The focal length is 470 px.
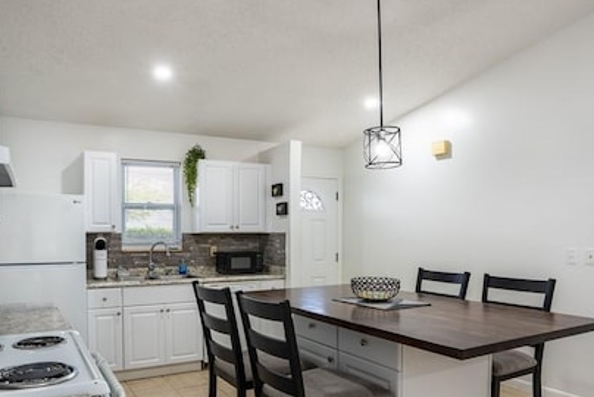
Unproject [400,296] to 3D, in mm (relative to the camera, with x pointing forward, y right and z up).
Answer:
(3070, 670, -645)

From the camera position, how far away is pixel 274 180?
16.5ft

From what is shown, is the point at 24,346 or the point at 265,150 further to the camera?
the point at 265,150

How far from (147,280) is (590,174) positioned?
11.8ft

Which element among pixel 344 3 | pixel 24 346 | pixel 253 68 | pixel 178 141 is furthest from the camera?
pixel 178 141

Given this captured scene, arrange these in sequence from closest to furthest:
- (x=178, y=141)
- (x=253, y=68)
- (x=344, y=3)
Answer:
(x=344, y=3) < (x=253, y=68) < (x=178, y=141)

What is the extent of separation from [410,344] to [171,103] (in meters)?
3.25

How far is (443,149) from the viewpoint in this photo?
4.47 meters

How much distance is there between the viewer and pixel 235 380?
7.65 feet

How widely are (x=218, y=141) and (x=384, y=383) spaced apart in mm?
3615

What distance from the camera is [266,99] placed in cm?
438

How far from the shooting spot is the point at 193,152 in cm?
479

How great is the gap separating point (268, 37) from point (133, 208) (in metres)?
2.24

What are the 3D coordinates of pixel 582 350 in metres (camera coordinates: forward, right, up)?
(3.50, 2.07, -1.12)

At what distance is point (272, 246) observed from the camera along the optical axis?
514 cm

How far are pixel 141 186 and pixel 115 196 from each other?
0.50 m

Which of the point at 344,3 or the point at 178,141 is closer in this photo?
the point at 344,3

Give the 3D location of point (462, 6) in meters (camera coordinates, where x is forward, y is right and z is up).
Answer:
(3.41, 1.10, 1.28)

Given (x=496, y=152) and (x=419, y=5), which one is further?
(x=496, y=152)

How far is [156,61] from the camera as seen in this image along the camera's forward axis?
352 cm

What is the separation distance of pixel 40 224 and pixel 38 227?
0.03 m

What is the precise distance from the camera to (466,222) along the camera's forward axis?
14.1 feet

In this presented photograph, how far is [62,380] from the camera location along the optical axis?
119 centimetres
